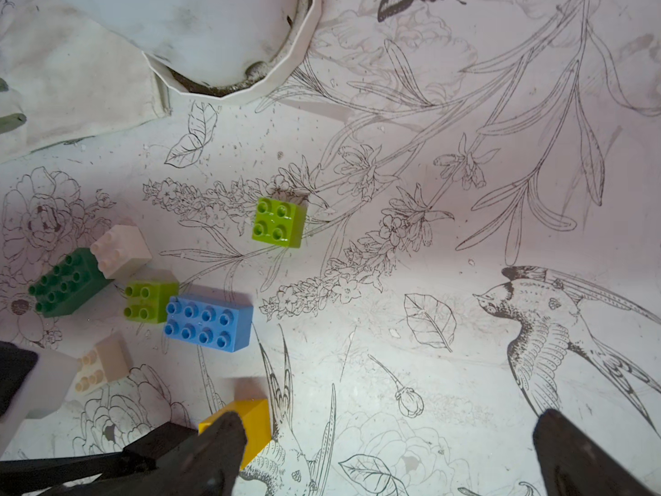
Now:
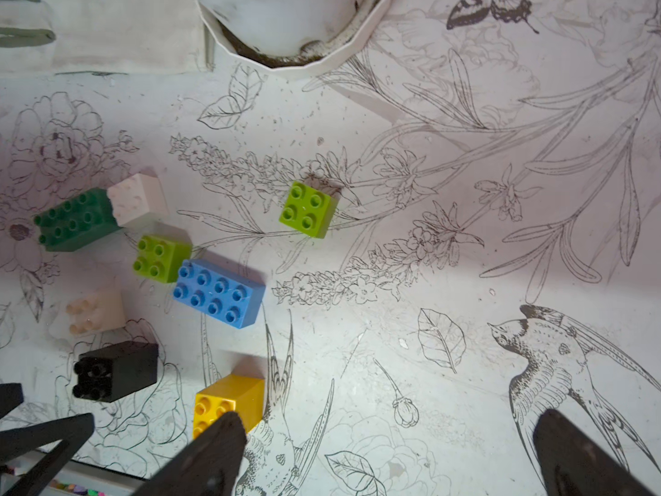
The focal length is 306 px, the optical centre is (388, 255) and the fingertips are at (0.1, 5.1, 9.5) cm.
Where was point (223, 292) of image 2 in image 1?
[211, 320]
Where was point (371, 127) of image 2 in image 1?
[325, 131]
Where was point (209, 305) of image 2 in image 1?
[200, 335]
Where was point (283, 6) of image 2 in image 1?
[216, 34]
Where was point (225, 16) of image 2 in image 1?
[166, 58]
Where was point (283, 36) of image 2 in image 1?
[226, 65]
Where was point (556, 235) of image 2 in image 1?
[522, 191]
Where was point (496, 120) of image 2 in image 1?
[442, 95]
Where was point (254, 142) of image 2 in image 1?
[219, 171]
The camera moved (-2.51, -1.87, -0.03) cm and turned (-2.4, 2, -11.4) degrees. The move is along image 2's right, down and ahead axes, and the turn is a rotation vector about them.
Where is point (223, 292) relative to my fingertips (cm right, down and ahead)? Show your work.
Same point in image 1: (211, 320)
Lens distortion: small
Without the rotation = (211, 320) rotated by (2.4, -2, 11.4) degrees = (189, 270)
Shift in x = 189 - 223 = -34 px
Pixels from centre = 189 - 388 = -199 px
Depth = (focal length * move right - pixels from centre * move ahead) / shift = (306 * (-2.51) - (-199) * (-0.03)) / (-34) = (-768.06 - 5.97) / (-34) = -774.03 / (-34) = 22.8 cm
Right of the camera ≈ -12.3 cm
Down from the camera ≈ 2.6 cm
From the fingertips = (right, down, depth) - fingertips = (-12.3, 2.6, 22.8) - (0.1, 5.1, 9.5) = (-12.4, -2.5, 13.3) cm
Would closing now pinch that exact spot? no
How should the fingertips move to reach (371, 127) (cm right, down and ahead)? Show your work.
Same point in image 1: (325, 131)
Lens distortion: small
Without the rotation = (325, 131) rotated by (2.4, -2, 11.4) degrees = (340, 104)
Shift in x = 340 - 371 = -31 px
Pixels from centre = 340 - 388 = -48 px
Depth = (focal length * move right - pixels from centre * move ahead) / shift = (306 * (-2.51) - (-48) * (-0.03)) / (-31) = (-768.06 - 1.44) / (-31) = -769.5 / (-31) = 24.8 cm
Right of the camera ≈ -1.4 cm
Down from the camera ≈ -9.6 cm
From the fingertips = (right, down, depth) - fingertips = (-1.4, -9.6, 24.8) - (0.1, 5.1, 9.5) = (-1.5, -14.7, 15.3) cm
Would closing now pinch that exact spot? no
